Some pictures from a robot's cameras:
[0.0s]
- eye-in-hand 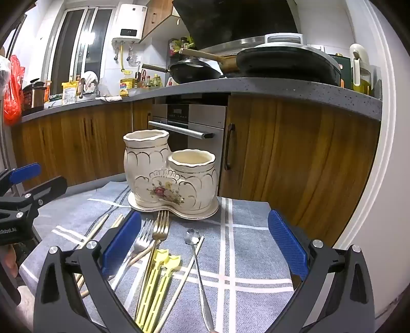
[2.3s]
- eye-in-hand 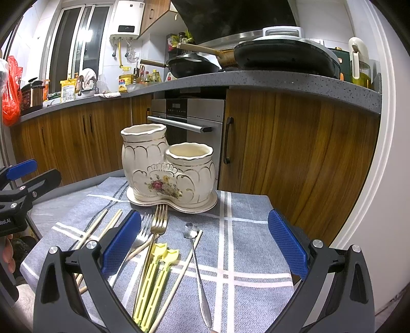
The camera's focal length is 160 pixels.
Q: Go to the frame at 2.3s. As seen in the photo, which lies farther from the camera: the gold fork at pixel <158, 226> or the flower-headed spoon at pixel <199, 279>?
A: the gold fork
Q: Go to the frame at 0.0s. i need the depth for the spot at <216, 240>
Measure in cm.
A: about 24.7 centimeters
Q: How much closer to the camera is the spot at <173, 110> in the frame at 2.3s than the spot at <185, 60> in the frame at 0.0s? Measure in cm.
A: 16.9 centimeters
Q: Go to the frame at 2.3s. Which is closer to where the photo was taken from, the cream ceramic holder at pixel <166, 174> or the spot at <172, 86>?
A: the cream ceramic holder at pixel <166, 174>
